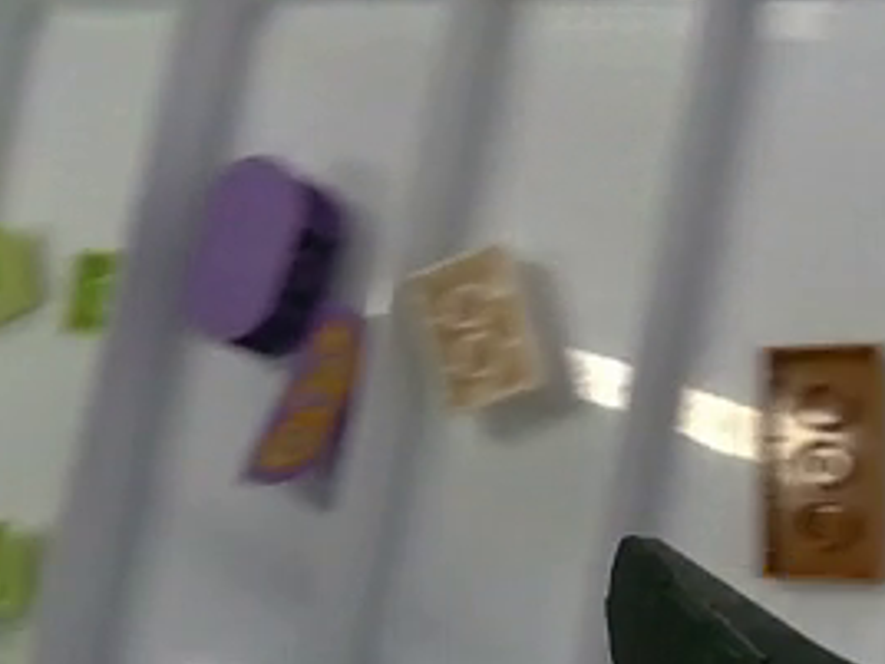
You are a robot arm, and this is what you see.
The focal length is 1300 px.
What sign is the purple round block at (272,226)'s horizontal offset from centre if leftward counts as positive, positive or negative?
Positive
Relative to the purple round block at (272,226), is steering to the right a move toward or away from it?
Away from
